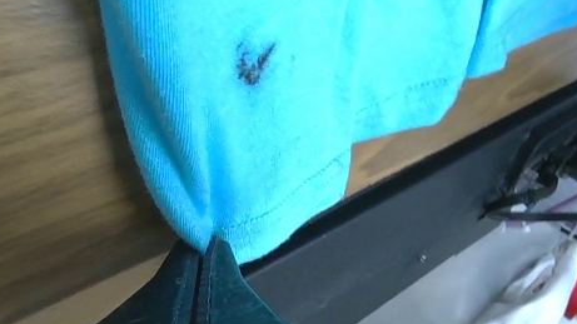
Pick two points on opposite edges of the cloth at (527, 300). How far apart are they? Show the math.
True span ≈ 8.3 cm
Edges: (508, 287), (558, 323)
Apparent span = √((558 − 508)² + (323 − 287)²) = 62 px
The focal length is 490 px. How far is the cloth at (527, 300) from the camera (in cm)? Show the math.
Distance = focal length × true span ÷ apparent span = 490 × 8.3 ÷ 62 = 65.6 cm
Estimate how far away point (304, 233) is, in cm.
21.0
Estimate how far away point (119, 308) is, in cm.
9.1
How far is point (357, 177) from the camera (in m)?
0.196
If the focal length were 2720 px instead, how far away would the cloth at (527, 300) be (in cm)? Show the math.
Distance = focal length × true span ÷ apparent span = 2720 × 8.3 ÷ 62 = 364.1 cm
